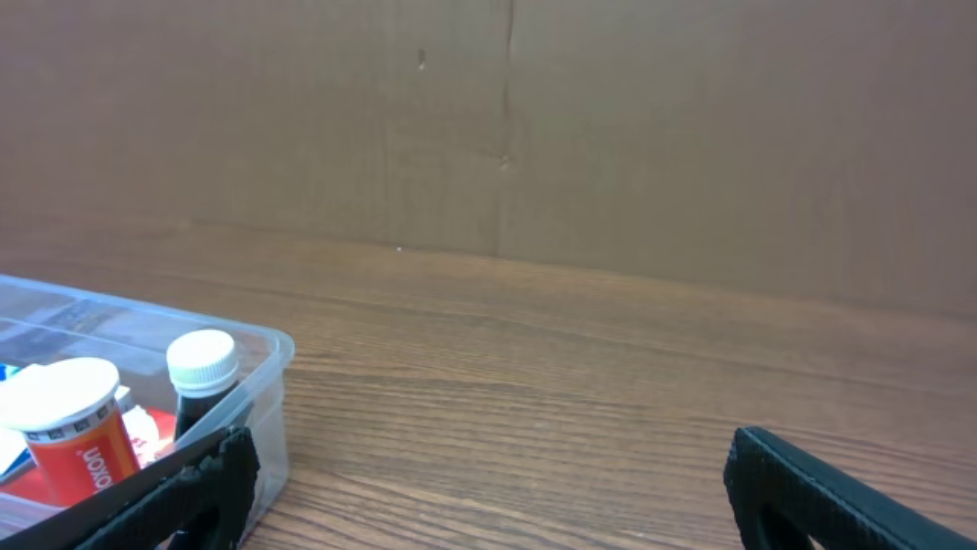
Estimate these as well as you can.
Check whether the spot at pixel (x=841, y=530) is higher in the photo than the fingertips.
No.
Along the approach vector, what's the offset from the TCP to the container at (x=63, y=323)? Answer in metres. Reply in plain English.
The axial distance from the jaws to the container at (x=63, y=323) is 0.211 m.
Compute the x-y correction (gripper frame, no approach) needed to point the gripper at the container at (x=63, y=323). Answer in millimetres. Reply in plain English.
The in-plane displacement from the gripper axis to the container at (x=63, y=323) amounts to 283 mm left and 96 mm down.
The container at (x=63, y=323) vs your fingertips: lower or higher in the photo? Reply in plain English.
In the photo, the container at (x=63, y=323) appears higher than the fingertips.
